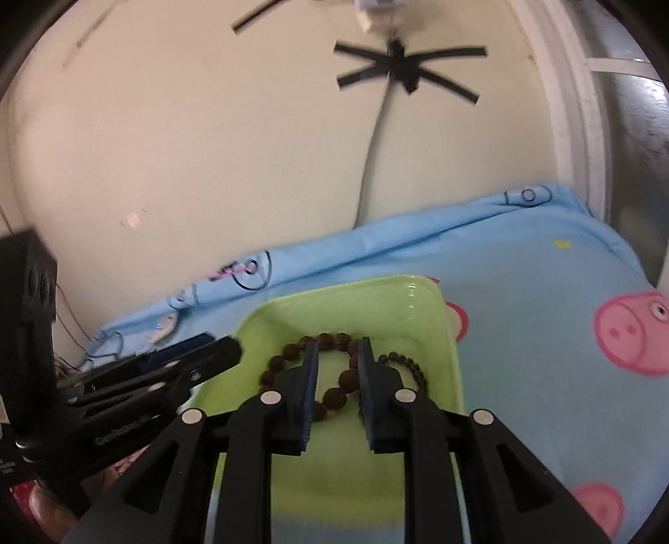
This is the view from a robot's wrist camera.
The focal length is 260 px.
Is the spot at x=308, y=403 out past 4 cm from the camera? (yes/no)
Yes.

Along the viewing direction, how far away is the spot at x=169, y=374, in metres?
0.095

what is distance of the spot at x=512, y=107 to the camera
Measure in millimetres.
243

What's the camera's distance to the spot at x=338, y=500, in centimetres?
11.3

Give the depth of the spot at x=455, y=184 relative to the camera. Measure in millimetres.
319

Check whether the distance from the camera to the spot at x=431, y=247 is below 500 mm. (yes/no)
Yes.

